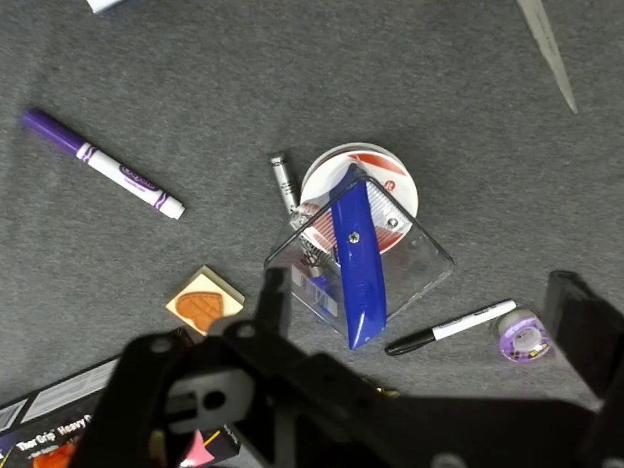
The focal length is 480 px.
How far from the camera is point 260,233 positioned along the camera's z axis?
0.436 metres

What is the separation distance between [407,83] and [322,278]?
18.3cm

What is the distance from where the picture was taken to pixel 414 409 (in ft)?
0.275

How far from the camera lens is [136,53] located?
0.367 meters

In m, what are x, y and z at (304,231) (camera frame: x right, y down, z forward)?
(-0.006, -0.002, 0.395)

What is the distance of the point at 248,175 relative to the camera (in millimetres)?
411

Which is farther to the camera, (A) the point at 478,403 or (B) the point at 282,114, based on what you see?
(B) the point at 282,114

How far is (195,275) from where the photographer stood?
441 millimetres

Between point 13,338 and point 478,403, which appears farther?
point 13,338

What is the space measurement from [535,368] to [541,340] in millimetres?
65

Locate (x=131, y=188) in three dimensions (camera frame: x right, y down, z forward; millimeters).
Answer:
(-148, -38, 401)

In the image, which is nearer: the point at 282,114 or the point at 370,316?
the point at 370,316

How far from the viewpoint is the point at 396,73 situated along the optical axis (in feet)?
1.241

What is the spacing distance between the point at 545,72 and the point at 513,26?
4.7cm

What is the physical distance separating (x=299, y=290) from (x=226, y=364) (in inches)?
12.77

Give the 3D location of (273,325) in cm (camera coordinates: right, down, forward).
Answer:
(-1.0, 2.4, 12.3)

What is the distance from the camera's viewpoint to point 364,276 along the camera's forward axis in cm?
35.3

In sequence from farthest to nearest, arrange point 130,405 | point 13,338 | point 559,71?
point 13,338
point 559,71
point 130,405

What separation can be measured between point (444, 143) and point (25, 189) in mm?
357

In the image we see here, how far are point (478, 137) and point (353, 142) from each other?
0.107 metres

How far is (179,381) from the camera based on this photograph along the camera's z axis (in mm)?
101

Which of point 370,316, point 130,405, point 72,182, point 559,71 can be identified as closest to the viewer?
point 130,405

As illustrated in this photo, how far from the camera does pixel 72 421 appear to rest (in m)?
0.452
